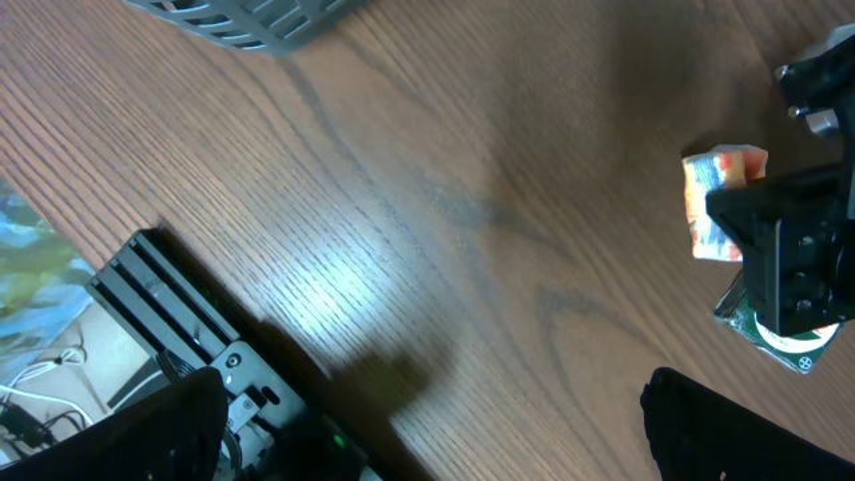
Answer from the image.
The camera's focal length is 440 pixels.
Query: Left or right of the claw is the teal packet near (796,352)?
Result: Right, judging by the image.
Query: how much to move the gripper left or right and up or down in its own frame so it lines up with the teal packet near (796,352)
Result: Go 0.243 meters right and 0.119 meters down.
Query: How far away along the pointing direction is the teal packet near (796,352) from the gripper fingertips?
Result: Around 0.153 meters to go.
